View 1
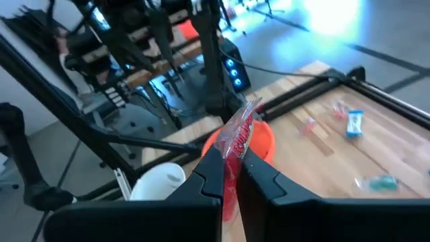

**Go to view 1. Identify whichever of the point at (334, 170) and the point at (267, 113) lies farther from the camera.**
point at (267, 113)

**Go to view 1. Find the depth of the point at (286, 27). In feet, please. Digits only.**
10.8

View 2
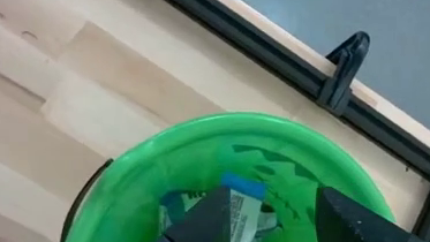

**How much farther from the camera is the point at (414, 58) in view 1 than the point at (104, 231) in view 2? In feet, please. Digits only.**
5.3

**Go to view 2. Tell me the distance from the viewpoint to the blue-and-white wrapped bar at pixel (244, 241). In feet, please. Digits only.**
0.8

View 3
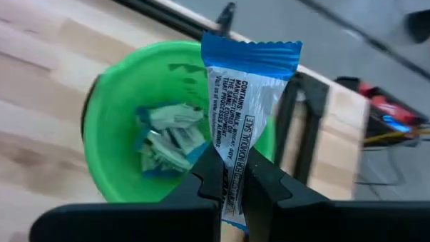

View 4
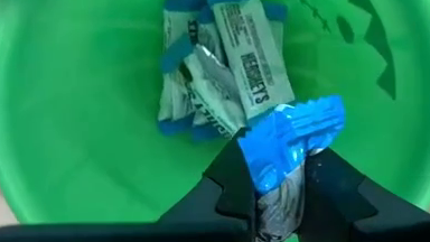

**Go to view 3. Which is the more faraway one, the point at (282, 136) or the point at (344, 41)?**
point at (344, 41)

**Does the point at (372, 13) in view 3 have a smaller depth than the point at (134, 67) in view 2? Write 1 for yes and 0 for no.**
0

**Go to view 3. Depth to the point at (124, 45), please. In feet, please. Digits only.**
1.1

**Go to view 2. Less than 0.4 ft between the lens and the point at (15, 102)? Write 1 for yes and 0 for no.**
0

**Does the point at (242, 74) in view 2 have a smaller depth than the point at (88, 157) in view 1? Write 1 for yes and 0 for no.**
1

